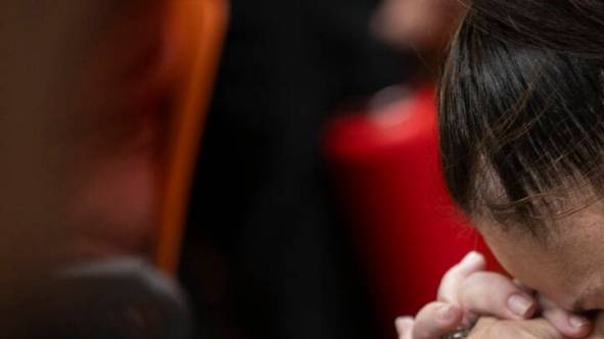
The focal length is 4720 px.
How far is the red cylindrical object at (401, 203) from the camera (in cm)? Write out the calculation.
Edges: (366, 108), (434, 298)
True size ≈ 14.3 cm
Size in the image = √((434 - 366)² + (298 - 108)²) = 202 px
Depth = focal length × true size / size in the image = 4720 × 14.3 / 202 = 334.1 cm
